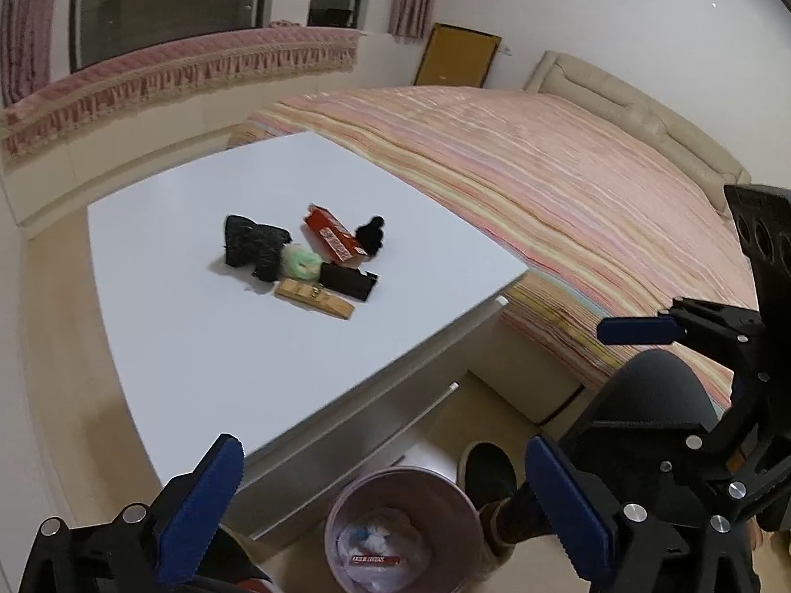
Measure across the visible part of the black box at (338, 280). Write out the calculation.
Real size ≈ 4.0 cm
Edge pixels: (320, 275), (372, 289)
Apparent size = √((372 − 320)² + (289 − 275)²) = 54 px
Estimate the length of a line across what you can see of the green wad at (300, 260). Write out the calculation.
Real size ≈ 2.6 cm
Edge pixels: (296, 280), (304, 246)
Apparent size = √((304 − 296)² + (280 − 246)²) = 35 px
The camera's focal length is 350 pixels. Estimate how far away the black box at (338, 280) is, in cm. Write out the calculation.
Distance = focal length × real size ÷ apparent size = 350 × 4.0 ÷ 54 = 25.9 cm
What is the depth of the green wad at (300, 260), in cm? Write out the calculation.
Distance = focal length × real size ÷ apparent size = 350 × 2.6 ÷ 35 = 26.0 cm
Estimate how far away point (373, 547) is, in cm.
54.1
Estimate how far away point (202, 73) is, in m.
1.053
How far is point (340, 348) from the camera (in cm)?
22.6
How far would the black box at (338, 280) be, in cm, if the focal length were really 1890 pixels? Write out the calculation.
Distance = focal length × real size ÷ apparent size = 1890 × 4.0 ÷ 54 = 140.0 cm
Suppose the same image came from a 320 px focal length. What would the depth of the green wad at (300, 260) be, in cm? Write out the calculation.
Distance = focal length × real size ÷ apparent size = 320 × 2.6 ÷ 35 = 23.8 cm
